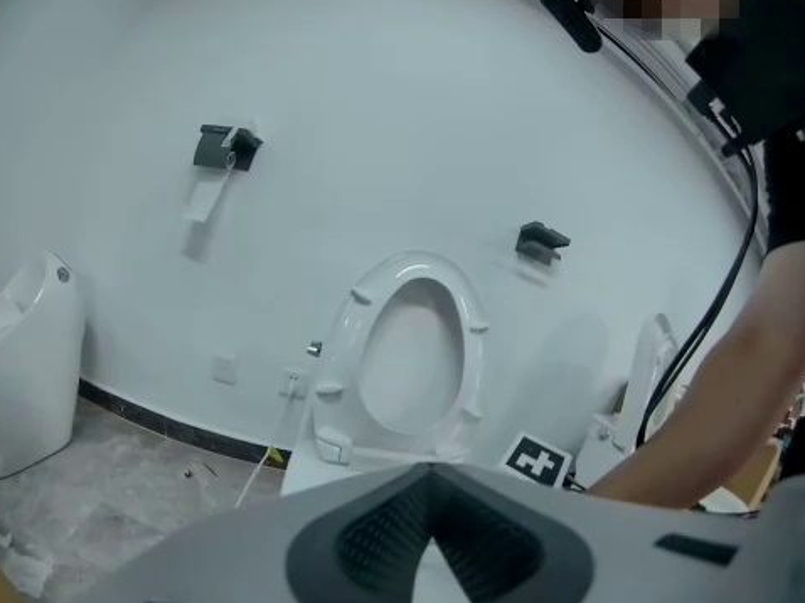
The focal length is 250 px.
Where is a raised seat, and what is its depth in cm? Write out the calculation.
Location: (416, 270)
Opposite edges: (320, 357), (482, 357)
Apparent size = 482 - 320 = 162 px
True size ≈ 32.1 cm
Distance = focal length * true size / apparent size = 250 * 32.1 / 162 = 49.5 cm
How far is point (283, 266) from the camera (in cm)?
71.6
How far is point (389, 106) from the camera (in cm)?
69.1
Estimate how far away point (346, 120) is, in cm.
66.9
